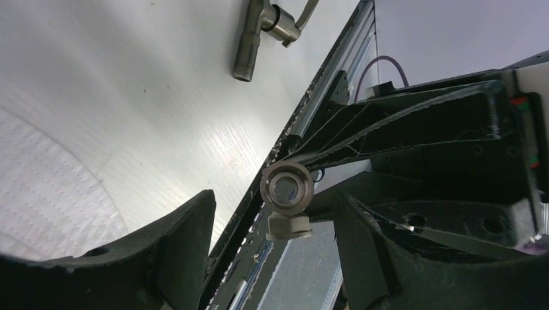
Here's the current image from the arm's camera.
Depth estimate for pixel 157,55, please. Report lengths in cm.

21.1 cm

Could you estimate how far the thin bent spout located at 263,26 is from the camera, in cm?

28.8 cm

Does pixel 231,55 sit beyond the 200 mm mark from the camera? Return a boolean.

true

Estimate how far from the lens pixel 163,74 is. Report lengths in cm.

21.9 cm

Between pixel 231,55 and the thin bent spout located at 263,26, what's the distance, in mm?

46 mm

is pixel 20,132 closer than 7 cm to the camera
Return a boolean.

false

